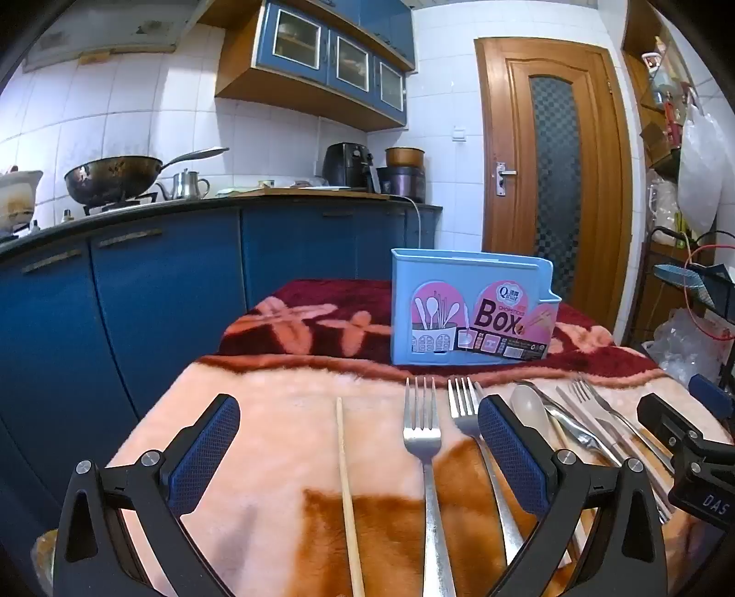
| point x=432, y=148 depth from viewpoint (cm) | 146 |
| point x=266, y=415 distance from lens (cm) | 20 |
| point x=554, y=169 distance to camera (cm) | 106 |
| far object point x=167, y=460 vs point x=523, y=358 | point x=523, y=358 |
| camera-to-point x=420, y=548 distance (cm) | 10 |
| point x=502, y=324 camera range (cm) | 26 |
